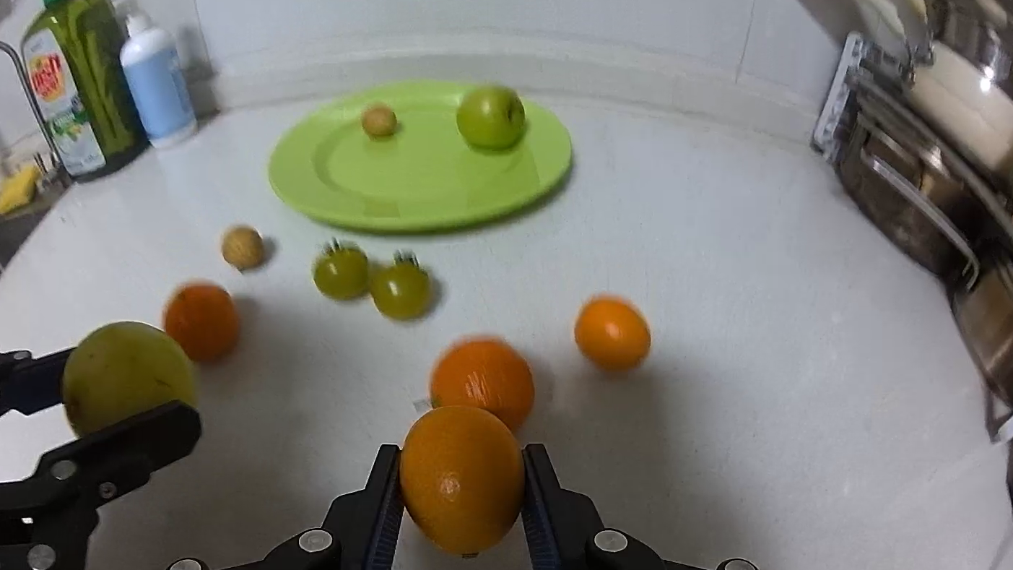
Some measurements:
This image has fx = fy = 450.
Question: If this image were projected onto a thin translucent screen, which side of the small tan fruit near (244, 249) would the small orange near (461, 464) seem to be on, left or right, to someone standing beside the projector?
Answer: right

Question: To have a horizontal scan of the image reach the small tan fruit near (244, 249) only after the green apple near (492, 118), should it begin at the left or right edge?
Answer: right

Question: If you spun the picture half a turn, which of the green apple or the small tan fruit near (244, 249) would sit lower in the frame?
Answer: the green apple

